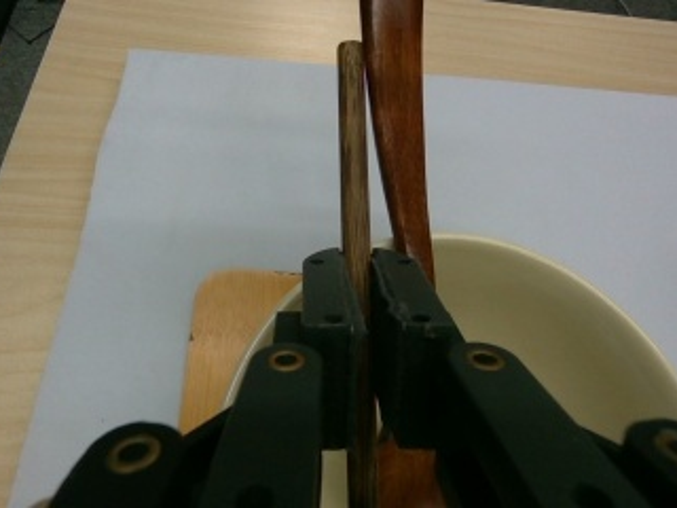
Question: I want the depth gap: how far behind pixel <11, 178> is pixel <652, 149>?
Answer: It's 39 mm farther away.

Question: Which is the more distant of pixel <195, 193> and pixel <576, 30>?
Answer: Pixel <576, 30> is further.

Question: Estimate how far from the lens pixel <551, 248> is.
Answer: I'd say 217 mm.

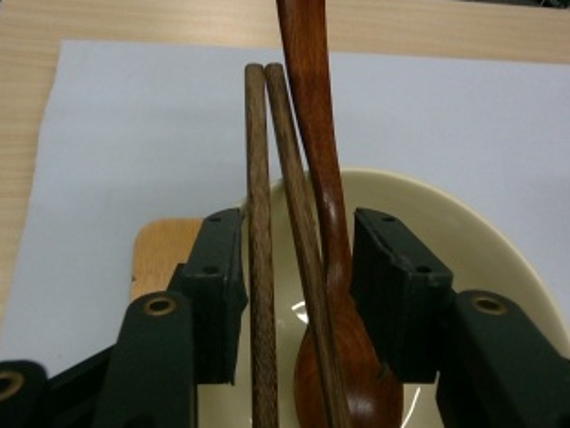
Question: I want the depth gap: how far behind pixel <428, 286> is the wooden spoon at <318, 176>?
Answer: It's 55 mm farther away.

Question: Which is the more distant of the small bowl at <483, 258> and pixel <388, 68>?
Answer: Pixel <388, 68> is further.

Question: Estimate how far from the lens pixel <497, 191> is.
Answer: I'd say 235 mm.

